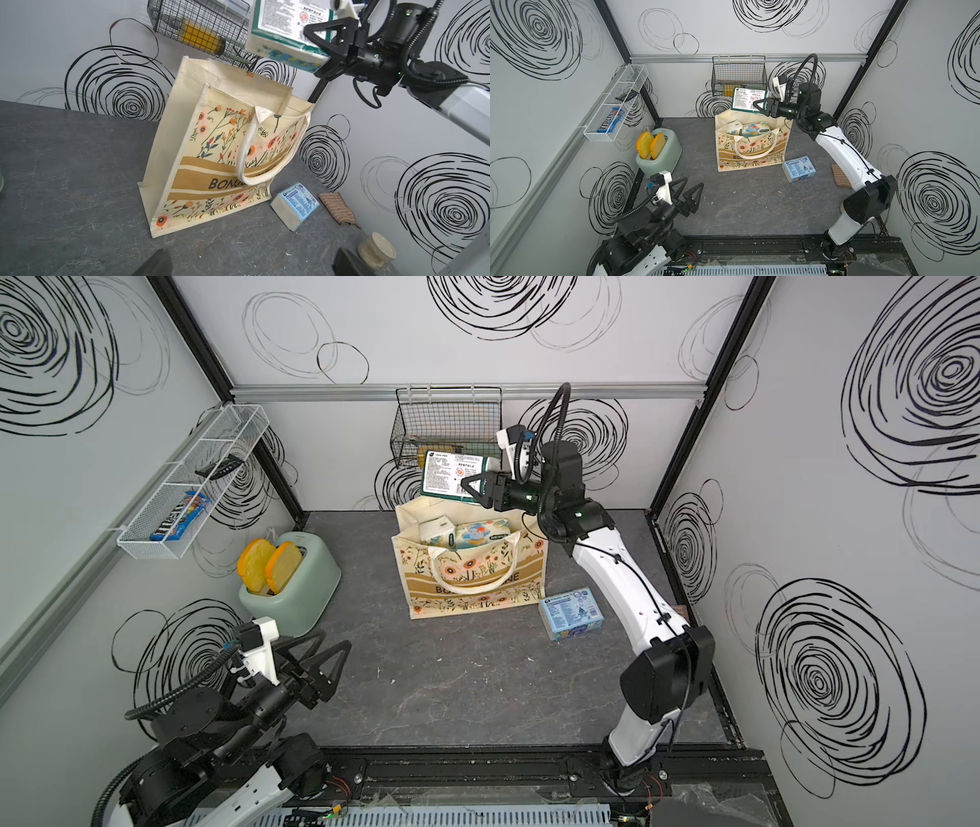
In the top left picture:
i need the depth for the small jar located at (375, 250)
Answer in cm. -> About 59.0 centimetres from the camera.
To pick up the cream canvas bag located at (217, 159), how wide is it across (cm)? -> I'd say 25.7 centimetres.
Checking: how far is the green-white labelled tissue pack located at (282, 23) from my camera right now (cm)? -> 32.2 centimetres or so.
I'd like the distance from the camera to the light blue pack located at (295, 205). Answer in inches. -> It's 22.7 inches away.
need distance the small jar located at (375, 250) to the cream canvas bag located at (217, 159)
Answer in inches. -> 21.8 inches or so.
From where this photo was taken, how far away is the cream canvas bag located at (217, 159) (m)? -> 0.360 metres.
